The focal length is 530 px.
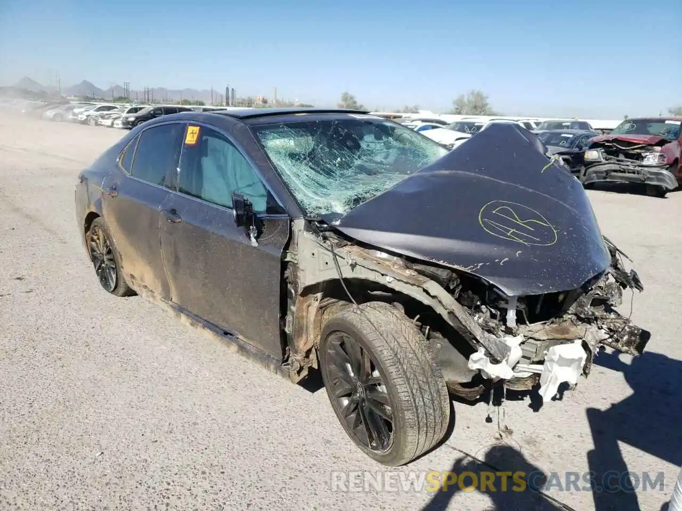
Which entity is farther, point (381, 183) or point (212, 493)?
point (381, 183)

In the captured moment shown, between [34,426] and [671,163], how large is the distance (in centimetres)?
1229

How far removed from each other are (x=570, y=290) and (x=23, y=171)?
46.3 ft

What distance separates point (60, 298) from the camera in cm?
483

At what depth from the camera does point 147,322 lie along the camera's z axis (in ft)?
14.3

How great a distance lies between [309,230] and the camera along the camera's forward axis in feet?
9.03

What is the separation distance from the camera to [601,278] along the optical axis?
275 cm

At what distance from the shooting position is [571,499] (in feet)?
8.02

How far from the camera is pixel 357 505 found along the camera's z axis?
7.93ft

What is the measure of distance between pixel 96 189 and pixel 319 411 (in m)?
2.87

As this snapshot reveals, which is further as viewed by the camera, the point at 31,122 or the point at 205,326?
the point at 31,122

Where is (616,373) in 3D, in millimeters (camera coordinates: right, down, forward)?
(1859, 797, 3551)

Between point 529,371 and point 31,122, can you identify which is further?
point 31,122

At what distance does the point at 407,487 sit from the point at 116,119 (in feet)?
114

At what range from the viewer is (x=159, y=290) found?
3.87 metres

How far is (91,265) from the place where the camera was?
226 inches

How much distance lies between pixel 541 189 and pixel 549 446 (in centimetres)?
142

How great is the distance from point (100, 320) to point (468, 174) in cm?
322

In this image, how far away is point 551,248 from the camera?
2529mm

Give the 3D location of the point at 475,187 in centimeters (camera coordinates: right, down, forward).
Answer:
(75, -38, 294)

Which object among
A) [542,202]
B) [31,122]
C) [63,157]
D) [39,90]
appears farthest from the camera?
[39,90]

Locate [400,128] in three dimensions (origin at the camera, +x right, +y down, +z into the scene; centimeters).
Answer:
(47, -100, 415)

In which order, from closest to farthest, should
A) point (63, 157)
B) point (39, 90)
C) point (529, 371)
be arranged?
point (529, 371) → point (63, 157) → point (39, 90)
